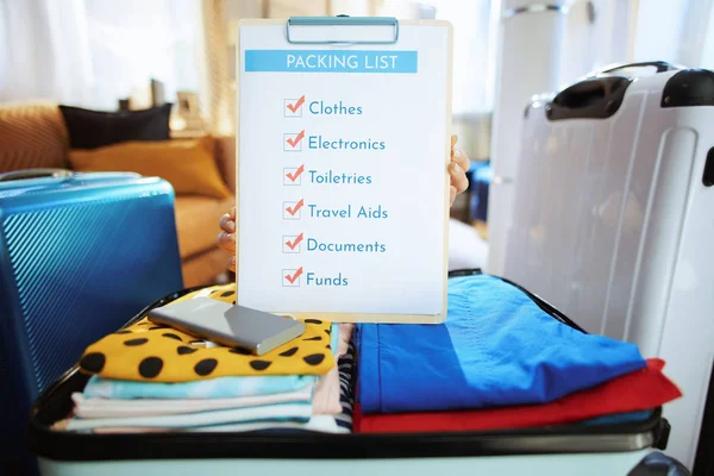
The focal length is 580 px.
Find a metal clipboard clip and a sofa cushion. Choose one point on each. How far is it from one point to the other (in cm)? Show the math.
Metal clipboard clip: at (342, 30), depth ≈ 61.2 cm
Sofa cushion: at (161, 163), depth ≈ 188.6 cm
Offset across the image ≈ 61.7 cm
Depth offset = 188.6 - 61.2 = 127.4 cm
Total distance = √(offset across the image² + depth offset²) = √(61.7² + 127.4²) = 141.6 cm
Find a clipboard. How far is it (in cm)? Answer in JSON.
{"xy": [352, 166], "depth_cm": 62.2}
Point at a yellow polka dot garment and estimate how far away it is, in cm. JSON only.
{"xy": [199, 358], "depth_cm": 49.3}
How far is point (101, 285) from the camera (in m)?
0.809
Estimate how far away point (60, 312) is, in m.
0.743
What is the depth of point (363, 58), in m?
0.612
